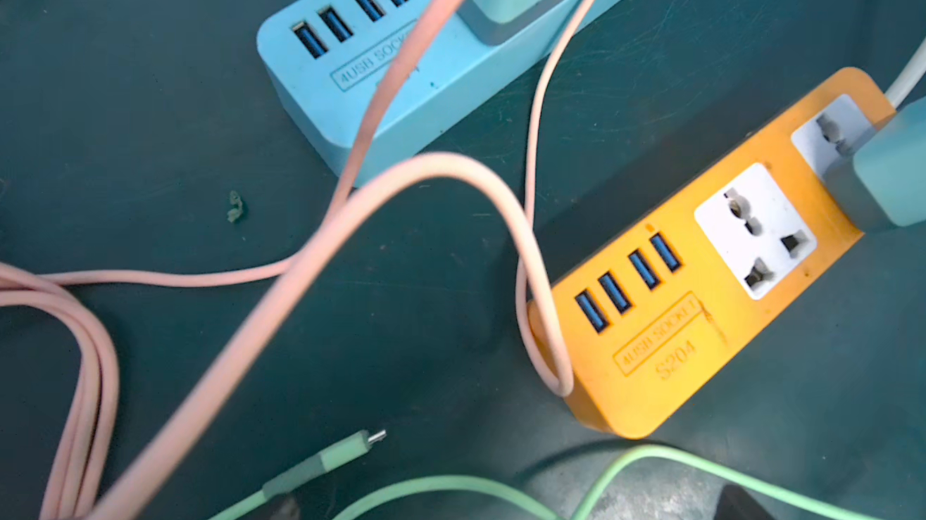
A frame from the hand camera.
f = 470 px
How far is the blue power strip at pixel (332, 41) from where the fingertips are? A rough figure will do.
The blue power strip at pixel (332, 41) is located 13 centimetres from the end effector's fingertips.
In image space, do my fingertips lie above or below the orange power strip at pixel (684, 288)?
In the image, the fingertips are below the orange power strip at pixel (684, 288).
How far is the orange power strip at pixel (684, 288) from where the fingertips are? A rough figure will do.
The orange power strip at pixel (684, 288) is located 8 centimetres from the end effector's fingertips.
